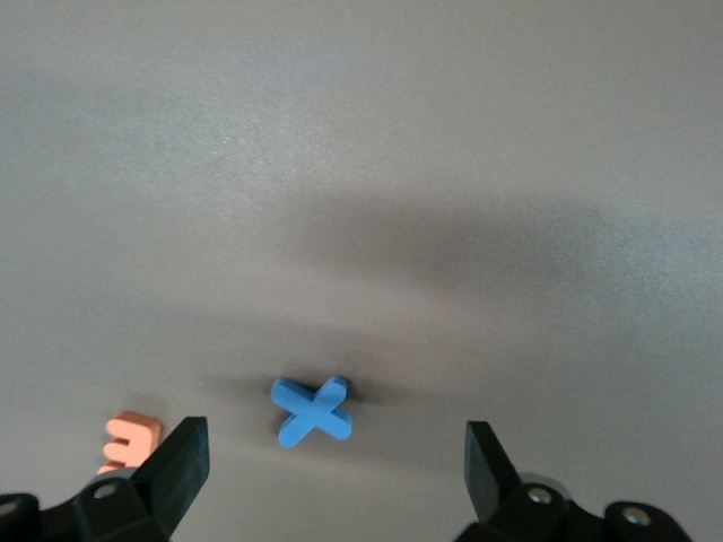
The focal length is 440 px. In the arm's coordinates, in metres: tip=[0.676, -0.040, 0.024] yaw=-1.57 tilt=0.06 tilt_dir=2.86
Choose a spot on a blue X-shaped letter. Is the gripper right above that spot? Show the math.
Blue X-shaped letter: pixel (313, 410)
Spot straight below the gripper: (341, 414)
Error right in the image ~ -0.012 m
Error up in the image ~ 0.002 m
Image right, in the arm's axes = (cos(yaw), sin(yaw)) = (cos(-1.57), sin(-1.57)) = (0.001, -1.000)
Image up, in the arm's axes = (-sin(yaw), cos(yaw)) = (1.000, 0.001)
Move = error right * image right + error up * image up = -0.012 * (0.001, -1.000) + 0.002 * (1.000, 0.001) = (0.002, 0.012) m
New position = tip + move = (0.676, -0.040) + (0.002, 0.012) = (0.678, -0.028) m
Distance to move = sqrt(0.002**2 + 0.012**2) = 0.012 m
Lined up (within 0.02 m)? 0.012 < 0.02, so yes
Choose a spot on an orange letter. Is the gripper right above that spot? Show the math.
Orange letter: pixel (128, 438)
Spot straight below the gripper: (341, 414)
Error right in the image ~ -0.094 m
Error up in the image ~ -0.011 m
Image right, in the arm's axes = (cos(yaw), sin(yaw)) = (cos(-1.57), sin(-1.57)) = (0.001, -1.000)
Image up, in the arm's axes = (-sin(yaw), cos(yaw)) = (1.000, 0.001)
Move = error right * image right + error up * image up = -0.094 * (0.001, -1.000) + (-0.011) * (1.000, 0.001) = (-0.011, 0.094) m
New position = tip + move = (0.676, -0.040) + (-0.011, 0.094) = (0.665, 0.054) m
Distance to move = sqrt((-0.011)**2 + 0.094**2) = 0.095 m
Lined up (within 0.02 m)? 0.095 >= 0.02, so no
